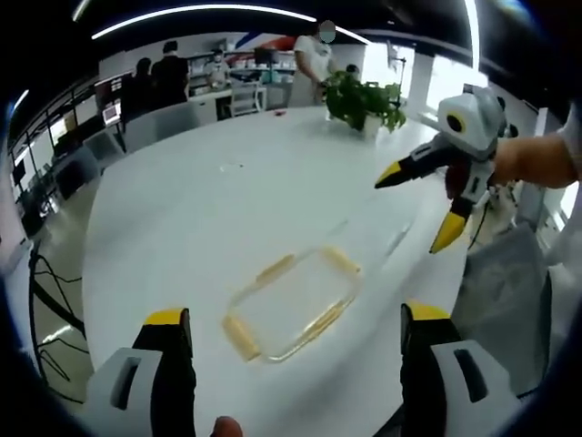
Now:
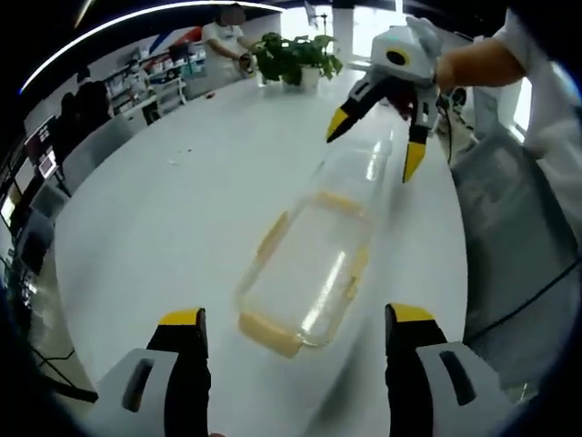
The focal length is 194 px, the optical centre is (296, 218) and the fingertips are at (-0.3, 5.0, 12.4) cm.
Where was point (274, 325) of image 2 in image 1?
[245, 332]
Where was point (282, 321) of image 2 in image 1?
[252, 333]
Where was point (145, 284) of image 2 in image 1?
[165, 266]
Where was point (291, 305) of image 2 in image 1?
[265, 326]
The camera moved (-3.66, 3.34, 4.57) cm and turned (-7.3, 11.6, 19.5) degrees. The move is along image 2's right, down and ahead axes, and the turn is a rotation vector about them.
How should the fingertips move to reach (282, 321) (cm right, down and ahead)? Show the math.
Match in image 1: (252, 333)
Lens distortion: large, but it has little effect on this depth
Without the rotation = (252, 333) rotated by (7.3, -11.6, -19.5) degrees = (251, 321)
Parallax in x = 251 - 282 = -31 px
Pixels from centre = 251 - 296 = -45 px
Depth = (focal length * move right - pixels from centre * move ahead) / parallax = (194 * (-3.66) - (-45) * 4.57) / (-31) = (-710.04 - (-205.65)) / (-31) = -504.39 / (-31) = 16.3 cm
Right of the camera ~ -1.3 cm
Down from the camera ~ 9.6 cm
Offset = (right, down, depth) - fingertips = (-1.3, 9.6, 16.3) - (-0.3, 5.0, 12.4) = (-1.0, 4.6, 3.9) cm
Would the fingertips close on that exact spot? no
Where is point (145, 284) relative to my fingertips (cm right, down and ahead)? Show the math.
Match in image 1: (165, 266)
Lens distortion: too large to triangulate
Depth ~ 19.3 cm
Right of the camera ~ -20.5 cm
Down from the camera ~ 8.9 cm
Offset = (right, down, depth) - fingertips = (-20.5, 8.9, 19.3) - (-0.3, 5.0, 12.4) = (-20.2, 3.9, 6.9) cm
Would the fingertips close on that exact spot? no
